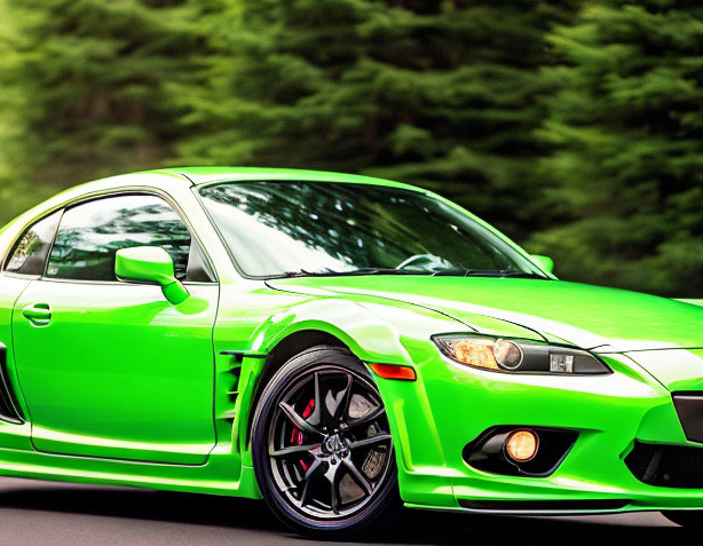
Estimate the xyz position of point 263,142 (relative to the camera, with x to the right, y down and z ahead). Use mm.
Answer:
(-962, -1435, 22817)

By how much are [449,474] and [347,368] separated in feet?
2.09

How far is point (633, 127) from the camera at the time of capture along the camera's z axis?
1839 cm

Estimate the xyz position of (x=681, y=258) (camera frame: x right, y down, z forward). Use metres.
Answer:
(2.73, -0.12, 17.12)

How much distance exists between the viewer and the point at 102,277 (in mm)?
9704

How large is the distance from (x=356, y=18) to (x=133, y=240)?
41.8 ft

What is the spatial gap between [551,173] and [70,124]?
11477 mm

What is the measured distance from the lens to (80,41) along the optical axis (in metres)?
29.5

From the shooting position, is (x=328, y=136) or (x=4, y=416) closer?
(x=4, y=416)

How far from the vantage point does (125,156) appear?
29201mm

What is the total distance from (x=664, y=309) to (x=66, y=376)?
2.78 metres

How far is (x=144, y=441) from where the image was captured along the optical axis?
9178mm

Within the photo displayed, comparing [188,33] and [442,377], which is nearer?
[442,377]

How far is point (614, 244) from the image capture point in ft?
59.6

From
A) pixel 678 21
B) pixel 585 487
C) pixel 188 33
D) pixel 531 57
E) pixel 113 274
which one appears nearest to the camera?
pixel 585 487

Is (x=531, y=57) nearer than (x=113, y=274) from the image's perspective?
No

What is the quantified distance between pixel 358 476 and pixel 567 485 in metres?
0.88

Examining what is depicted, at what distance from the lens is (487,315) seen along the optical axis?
812 cm

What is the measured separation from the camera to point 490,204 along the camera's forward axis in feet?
71.4

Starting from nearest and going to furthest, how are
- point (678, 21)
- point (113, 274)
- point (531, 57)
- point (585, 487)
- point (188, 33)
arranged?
point (585, 487) < point (113, 274) < point (678, 21) < point (531, 57) < point (188, 33)

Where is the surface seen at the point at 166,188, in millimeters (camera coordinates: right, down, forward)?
(-857, -393, 9630)

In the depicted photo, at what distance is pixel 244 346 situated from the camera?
28.4 ft

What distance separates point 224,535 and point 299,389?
0.82 m
